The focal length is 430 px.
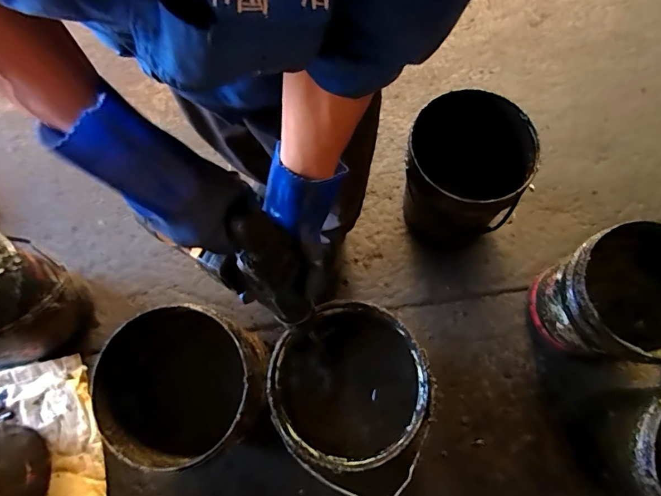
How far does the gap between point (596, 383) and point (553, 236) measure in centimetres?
46.4

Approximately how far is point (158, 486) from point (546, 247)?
51.21 inches

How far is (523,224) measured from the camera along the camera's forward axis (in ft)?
4.407

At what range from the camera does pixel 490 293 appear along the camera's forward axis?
126.1 cm

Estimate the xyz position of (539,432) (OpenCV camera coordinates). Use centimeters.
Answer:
(56.1, 49.4, 109.6)

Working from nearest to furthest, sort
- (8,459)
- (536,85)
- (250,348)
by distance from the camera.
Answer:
(250,348) → (8,459) → (536,85)

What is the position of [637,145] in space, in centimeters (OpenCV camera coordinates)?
(107.5, -35.7, 140.7)

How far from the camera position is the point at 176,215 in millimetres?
431

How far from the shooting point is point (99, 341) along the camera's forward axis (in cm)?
130.6

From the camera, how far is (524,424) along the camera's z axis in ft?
3.662

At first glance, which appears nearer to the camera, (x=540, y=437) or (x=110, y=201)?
(x=540, y=437)

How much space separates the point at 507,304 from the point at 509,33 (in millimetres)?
1153

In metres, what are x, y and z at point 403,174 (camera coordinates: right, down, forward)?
(0.248, -0.244, 1.411)

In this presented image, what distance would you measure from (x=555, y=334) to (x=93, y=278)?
1339 mm

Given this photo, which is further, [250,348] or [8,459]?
[8,459]

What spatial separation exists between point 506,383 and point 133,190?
1.106 metres

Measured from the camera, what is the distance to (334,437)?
913 millimetres

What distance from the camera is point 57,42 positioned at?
0.361 meters

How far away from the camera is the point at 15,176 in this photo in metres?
1.501

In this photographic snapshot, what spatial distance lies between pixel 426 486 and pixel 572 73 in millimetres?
1503

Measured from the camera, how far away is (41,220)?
1.440 meters

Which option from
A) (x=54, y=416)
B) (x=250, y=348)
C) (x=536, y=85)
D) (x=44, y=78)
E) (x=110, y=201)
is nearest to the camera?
(x=44, y=78)

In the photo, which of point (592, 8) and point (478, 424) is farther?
point (592, 8)
